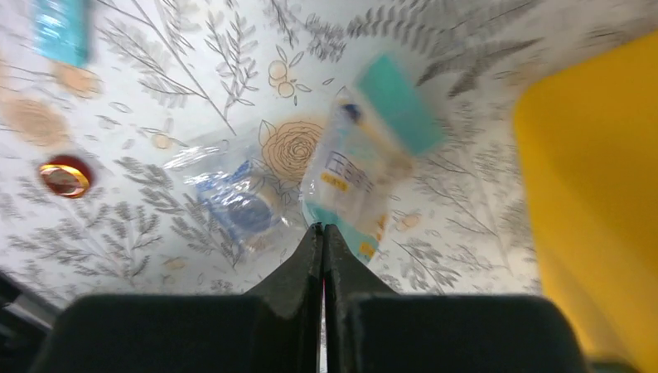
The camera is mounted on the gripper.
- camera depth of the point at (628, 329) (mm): 146
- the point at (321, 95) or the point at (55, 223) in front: point at (321, 95)
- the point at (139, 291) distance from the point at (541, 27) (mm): 308
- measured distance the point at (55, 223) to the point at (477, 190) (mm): 271
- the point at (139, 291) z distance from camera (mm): 270
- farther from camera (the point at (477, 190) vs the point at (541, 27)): point at (477, 190)
